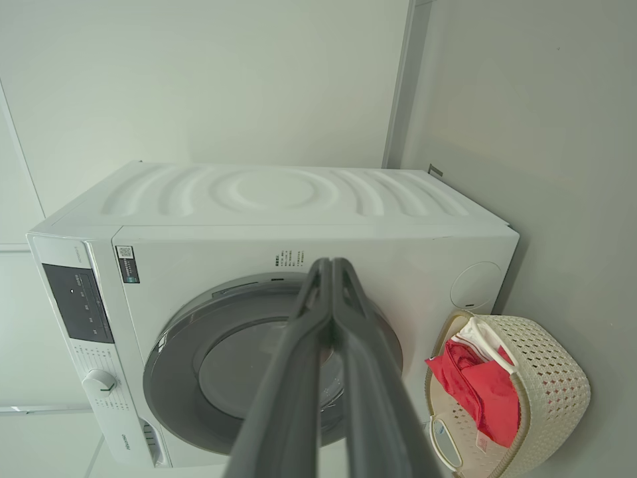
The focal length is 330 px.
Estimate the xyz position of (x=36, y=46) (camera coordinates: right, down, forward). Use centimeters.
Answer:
(-61.9, -42.1, 67.5)

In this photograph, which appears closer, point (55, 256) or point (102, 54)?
point (55, 256)

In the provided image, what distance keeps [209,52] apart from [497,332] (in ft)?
2.616

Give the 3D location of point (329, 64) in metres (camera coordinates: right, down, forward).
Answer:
(0.025, -0.425, 0.785)

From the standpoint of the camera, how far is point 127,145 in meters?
0.793

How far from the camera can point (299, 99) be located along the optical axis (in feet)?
2.656

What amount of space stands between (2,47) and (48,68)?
0.100 metres

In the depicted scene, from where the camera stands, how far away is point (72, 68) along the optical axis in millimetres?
705

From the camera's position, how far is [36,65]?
0.690m

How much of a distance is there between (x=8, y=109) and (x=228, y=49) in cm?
53.0

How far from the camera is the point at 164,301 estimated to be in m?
0.418

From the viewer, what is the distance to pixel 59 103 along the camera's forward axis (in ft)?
2.393

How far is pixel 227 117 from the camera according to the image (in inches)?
31.81

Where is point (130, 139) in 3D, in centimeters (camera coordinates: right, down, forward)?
(-46.4, -24.5, 78.9)

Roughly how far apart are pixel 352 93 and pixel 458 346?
0.644 meters

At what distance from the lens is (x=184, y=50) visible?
0.730m

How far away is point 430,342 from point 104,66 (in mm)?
888

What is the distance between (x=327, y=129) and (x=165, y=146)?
414 millimetres

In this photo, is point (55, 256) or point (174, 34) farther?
point (174, 34)

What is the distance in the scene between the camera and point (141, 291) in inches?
16.07

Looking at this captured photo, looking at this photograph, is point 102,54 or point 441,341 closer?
point 441,341
